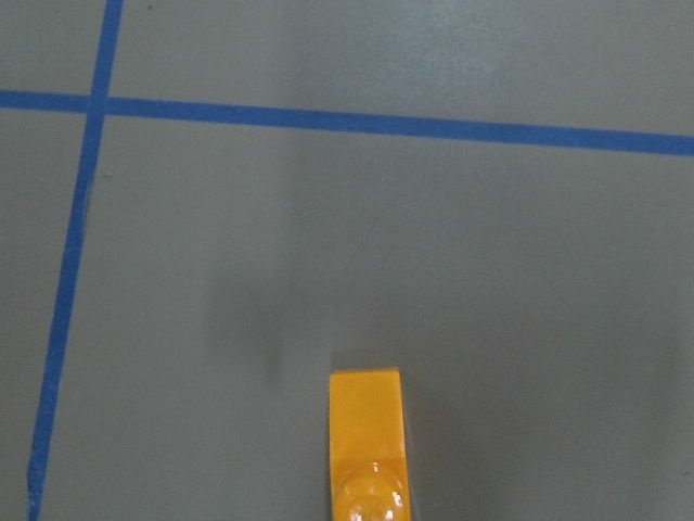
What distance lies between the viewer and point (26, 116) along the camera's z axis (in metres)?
0.27

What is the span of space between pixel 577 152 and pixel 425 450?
0.16 meters

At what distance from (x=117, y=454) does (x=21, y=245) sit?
11.8cm

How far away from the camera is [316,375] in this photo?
243 millimetres

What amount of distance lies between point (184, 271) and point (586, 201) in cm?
20.0

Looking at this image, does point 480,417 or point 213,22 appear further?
point 213,22

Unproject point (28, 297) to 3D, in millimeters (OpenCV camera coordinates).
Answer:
(-164, 20, 257)

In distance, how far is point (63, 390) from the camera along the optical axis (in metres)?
0.25

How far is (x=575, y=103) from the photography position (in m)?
0.25

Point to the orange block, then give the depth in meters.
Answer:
[369,424], 0.208 meters

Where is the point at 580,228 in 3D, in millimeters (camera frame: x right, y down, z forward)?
(112, -15, 241)

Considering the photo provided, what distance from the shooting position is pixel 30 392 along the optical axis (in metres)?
0.25

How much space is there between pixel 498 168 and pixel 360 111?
75 millimetres

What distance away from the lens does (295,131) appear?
10.08 inches

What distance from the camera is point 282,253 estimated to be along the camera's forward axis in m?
0.25

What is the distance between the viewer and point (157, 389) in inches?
9.73
